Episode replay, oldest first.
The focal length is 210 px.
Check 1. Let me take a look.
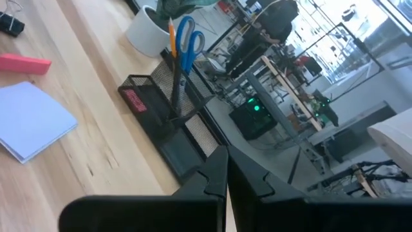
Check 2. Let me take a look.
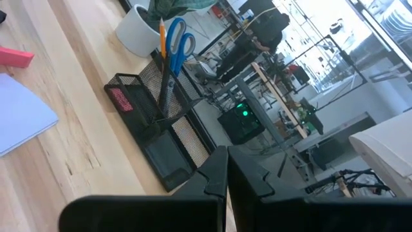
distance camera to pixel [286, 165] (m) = 4.196
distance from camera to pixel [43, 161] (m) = 0.218
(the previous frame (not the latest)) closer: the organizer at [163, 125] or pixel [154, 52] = organizer at [163, 125]
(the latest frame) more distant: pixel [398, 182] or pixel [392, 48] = pixel [392, 48]
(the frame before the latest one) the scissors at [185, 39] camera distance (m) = 0.371
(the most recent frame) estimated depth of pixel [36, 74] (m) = 0.268
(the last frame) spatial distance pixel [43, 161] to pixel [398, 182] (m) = 0.398
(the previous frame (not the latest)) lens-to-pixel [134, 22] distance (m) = 0.471
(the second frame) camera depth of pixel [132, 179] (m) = 0.291
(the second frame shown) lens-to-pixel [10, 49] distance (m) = 0.237
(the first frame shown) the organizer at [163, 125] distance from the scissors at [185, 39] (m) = 0.161
